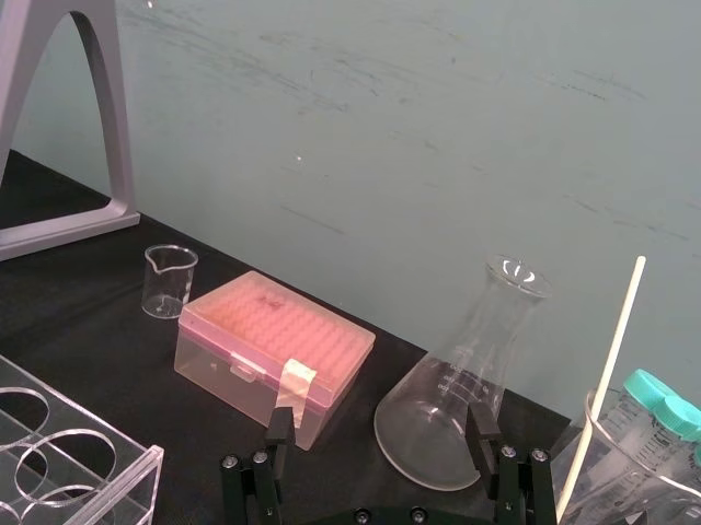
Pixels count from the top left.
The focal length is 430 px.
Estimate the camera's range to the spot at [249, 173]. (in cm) The spot at [249, 173] sits about 72.6cm away.
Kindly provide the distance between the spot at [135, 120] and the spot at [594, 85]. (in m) Approximately 0.730m.
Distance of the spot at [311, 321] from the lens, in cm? I'd estimate 32.2cm.
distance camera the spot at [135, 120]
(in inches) About 30.2in.
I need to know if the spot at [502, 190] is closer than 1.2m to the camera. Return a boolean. true
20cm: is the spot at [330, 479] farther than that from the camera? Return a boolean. true
